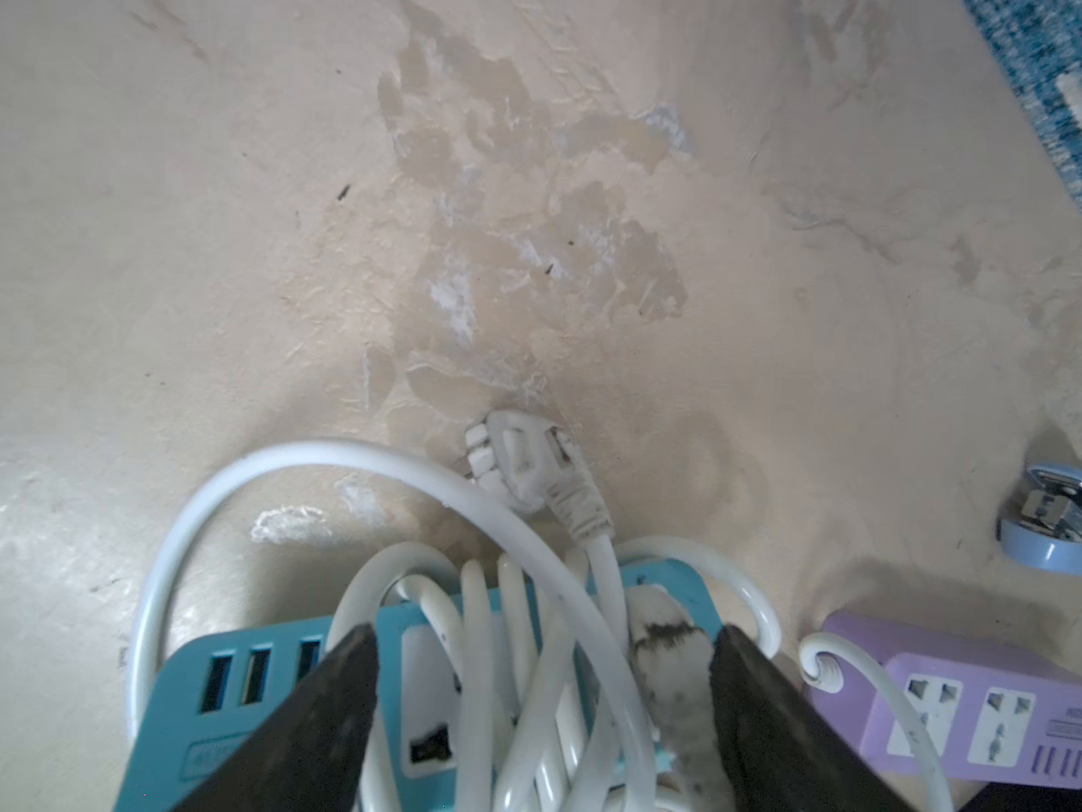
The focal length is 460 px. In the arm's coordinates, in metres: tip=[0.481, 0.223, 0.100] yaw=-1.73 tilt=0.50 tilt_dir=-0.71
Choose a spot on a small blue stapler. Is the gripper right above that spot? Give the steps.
Small blue stapler: at (1065, 520)
Where the gripper would land: (517, 593)
Error right in the picture ≈ 0.279 m
Error up in the picture ≈ -0.007 m (measured parallel to the ground, though from here the point appears above the landing spot)
Picture right, in the arm's axes = (cos(yaw), sin(yaw)) = (cos(-1.73), sin(-1.73)) = (-0.159, -0.987)
Picture up, in the arm's axes = (-sin(yaw), cos(yaw)) = (0.987, -0.159)
Move = error right × picture right + error up × picture up = 0.279 × (-0.159, -0.987) + (-0.007) × (0.987, -0.159) = (-0.051, -0.274) m
New position = tip + move = (0.481, 0.223) + (-0.051, -0.274) = (0.430, -0.051) m
Length of the move = √((-0.051)² + (-0.274)²) = 0.279 m
Lined up (within 0.02 m)? 0.279 ≥ 0.02, so no
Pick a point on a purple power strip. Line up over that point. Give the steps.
Purple power strip: at (980, 716)
Where the gripper would land: (517, 593)
Error right in the picture ≈ 0.220 m
Error up in the picture ≈ -0.086 m
Picture right, in the arm's axes = (cos(yaw), sin(yaw)) = (cos(-1.73), sin(-1.73)) = (-0.159, -0.987)
Picture up, in the arm's axes = (-sin(yaw), cos(yaw)) = (0.987, -0.159)
Move = error right × picture right + error up × picture up = 0.220 × (-0.159, -0.987) + (-0.086) × (0.987, -0.159) = (-0.120, -0.203) m
New position = tip + move = (0.481, 0.223) + (-0.120, -0.203) = (0.361, 0.020) m
Length of the move = √((-0.120)² + (-0.203)²) = 0.236 m
Already lined up (within 0.02 m)? 0.236 ≥ 0.02, so no
